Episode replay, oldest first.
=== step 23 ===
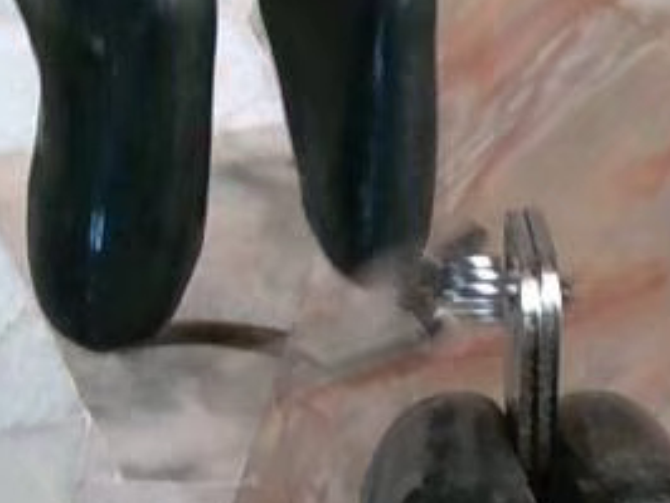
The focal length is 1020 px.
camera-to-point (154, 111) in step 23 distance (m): 0.113
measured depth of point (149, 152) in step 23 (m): 0.114
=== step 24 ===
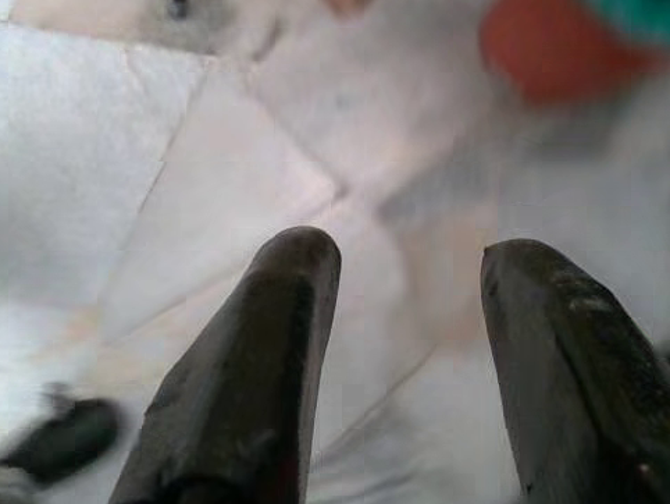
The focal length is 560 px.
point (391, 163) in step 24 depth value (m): 0.750
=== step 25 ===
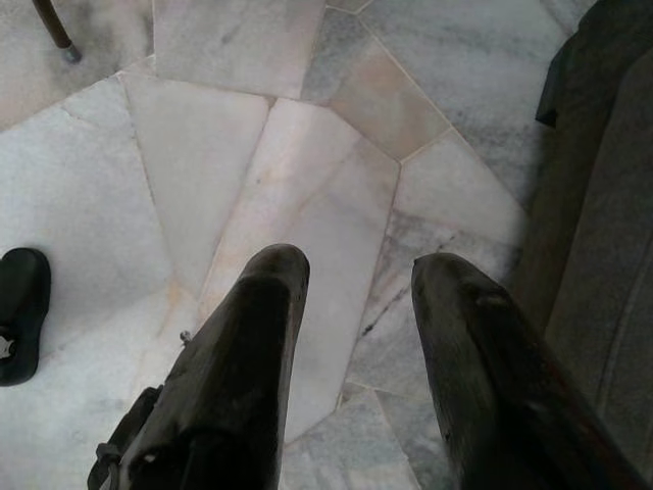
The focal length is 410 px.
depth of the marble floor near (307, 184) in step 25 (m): 0.673
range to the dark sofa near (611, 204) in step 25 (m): 0.432
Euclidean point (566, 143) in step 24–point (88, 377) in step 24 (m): 0.718
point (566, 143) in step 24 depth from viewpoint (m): 0.819
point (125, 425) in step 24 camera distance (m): 0.657
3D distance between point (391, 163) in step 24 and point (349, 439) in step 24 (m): 0.359
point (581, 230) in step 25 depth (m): 0.471
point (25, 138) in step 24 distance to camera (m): 0.666
